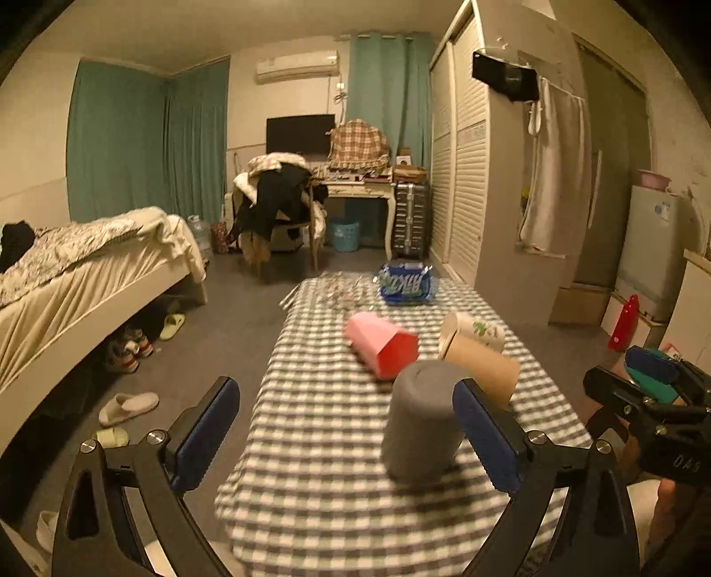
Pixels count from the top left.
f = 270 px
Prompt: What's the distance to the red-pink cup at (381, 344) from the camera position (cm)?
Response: That's 30.8 centimetres.

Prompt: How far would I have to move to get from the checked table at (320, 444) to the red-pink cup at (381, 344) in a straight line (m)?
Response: About 0.130 metres, straight-line.

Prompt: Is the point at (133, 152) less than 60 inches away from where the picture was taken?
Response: no

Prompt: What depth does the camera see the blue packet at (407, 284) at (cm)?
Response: 50.0 centimetres, roughly.

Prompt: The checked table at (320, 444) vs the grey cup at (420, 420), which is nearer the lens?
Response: The grey cup is closest.

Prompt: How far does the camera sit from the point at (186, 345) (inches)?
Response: About 47.4 inches.

